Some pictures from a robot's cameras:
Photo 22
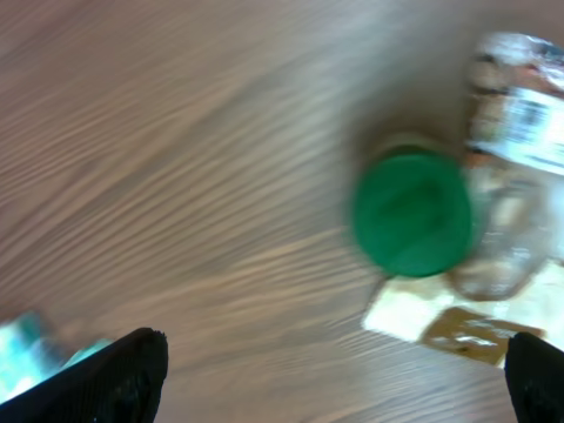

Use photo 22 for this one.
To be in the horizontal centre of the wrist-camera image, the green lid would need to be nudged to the left.
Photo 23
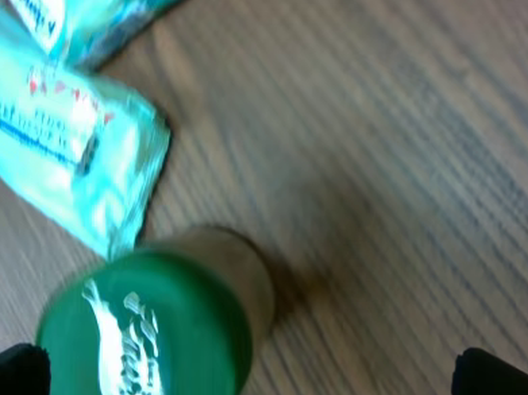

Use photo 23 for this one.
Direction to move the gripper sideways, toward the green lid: left.
